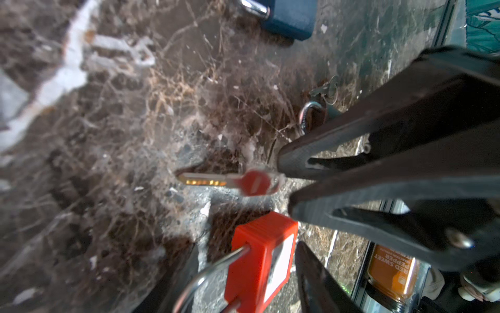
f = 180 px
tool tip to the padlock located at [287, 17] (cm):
12.2
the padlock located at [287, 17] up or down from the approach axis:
up
